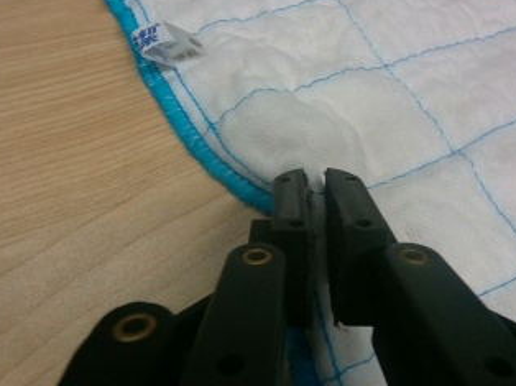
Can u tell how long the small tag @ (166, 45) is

2.8 cm.

